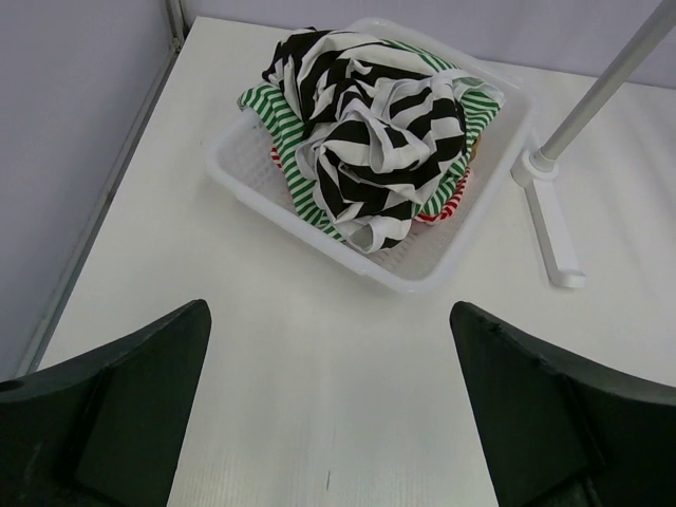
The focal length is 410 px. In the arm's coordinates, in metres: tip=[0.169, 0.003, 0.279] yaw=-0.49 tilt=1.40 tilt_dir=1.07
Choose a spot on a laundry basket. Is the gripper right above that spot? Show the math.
Laundry basket: at (430, 264)
Going straight down, the gripper lands at: (305, 425)
Gap right in the image ~ 0.106 m
Gap up in the image ~ 0.131 m
Image right, in the arm's axes = (cos(yaw), sin(yaw)) = (cos(-0.49), sin(-0.49)) = (0.882, -0.471)
Image up, in the arm's axes = (-sin(yaw), cos(yaw)) = (0.471, 0.882)
Move = gap right * image right + gap up * image up = 0.106 * (0.882, -0.471) + 0.131 * (0.471, 0.882) = (0.155, 0.066) m
New position = tip + move = (0.169, 0.003) + (0.155, 0.066) = (0.324, 0.069) m
Distance to move = sqrt(0.155**2 + 0.066**2) = 0.168 m
Lined up (within 0.02 m)? 0.168 >= 0.02, so no
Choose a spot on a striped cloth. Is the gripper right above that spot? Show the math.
Striped cloth: at (266, 99)
Going straight down, the gripper lands at: (305, 425)
Gap right in the image ~ -0.062 m
Gap up in the image ~ 0.305 m
Image right, in the arm's axes = (cos(yaw), sin(yaw)) = (cos(-0.49), sin(-0.49)) = (0.882, -0.471)
Image up, in the arm's axes = (-sin(yaw), cos(yaw)) = (0.471, 0.882)
Move = gap right * image right + gap up * image up = -0.062 * (0.882, -0.471) + 0.305 * (0.471, 0.882) = (0.089, 0.298) m
New position = tip + move = (0.169, 0.003) + (0.089, 0.298) = (0.258, 0.301) m
Distance to move = sqrt(0.089**2 + 0.298**2) = 0.311 m
Lined up (within 0.02 m)? 0.311 >= 0.02, so no
